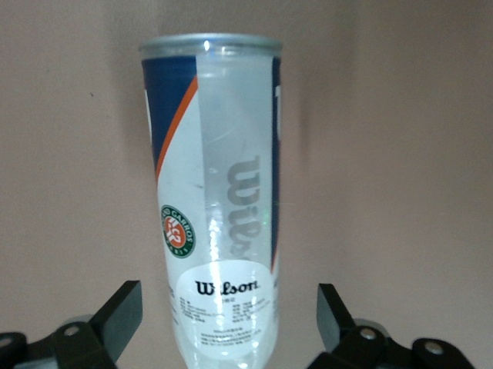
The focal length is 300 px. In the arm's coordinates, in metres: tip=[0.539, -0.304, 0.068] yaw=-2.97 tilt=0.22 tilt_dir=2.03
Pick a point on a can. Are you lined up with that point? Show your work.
Can: pixel (219, 193)
Going straight down, the gripper lands at: (230, 296)
Gap right in the picture ≈ -0.003 m
Gap up in the picture ≈ 0.062 m
Picture right, in the arm's axes = (cos(yaw), sin(yaw)) = (cos(-2.97), sin(-2.97)) = (-0.985, -0.171)
Picture up, in the arm's axes = (-sin(yaw), cos(yaw)) = (0.171, -0.985)
Move = gap right × picture right + gap up × picture up = -0.003 × (-0.985, -0.171) + 0.062 × (0.171, -0.985) = (0.014, -0.061) m
New position = tip + move = (0.539, -0.304) + (0.014, -0.061) = (0.553, -0.365) m
Length of the move = √(0.014² + (-0.061)²) = 0.063 m
Lined up (within 0.02 m)? 0.063 ≥ 0.02, so no
